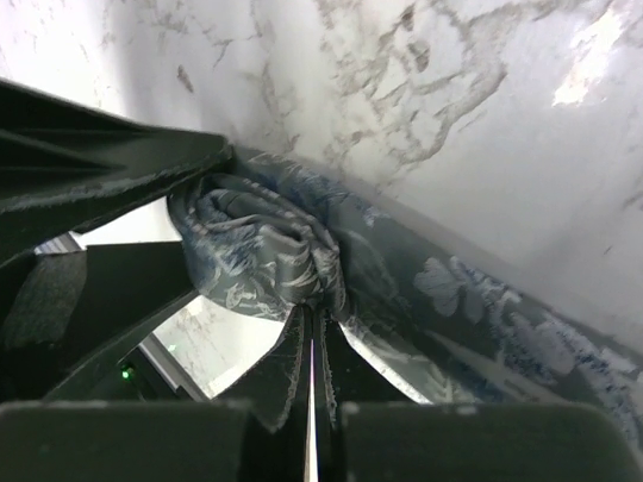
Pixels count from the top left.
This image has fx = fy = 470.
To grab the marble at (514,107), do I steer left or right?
right
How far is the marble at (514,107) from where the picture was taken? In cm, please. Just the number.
8.9
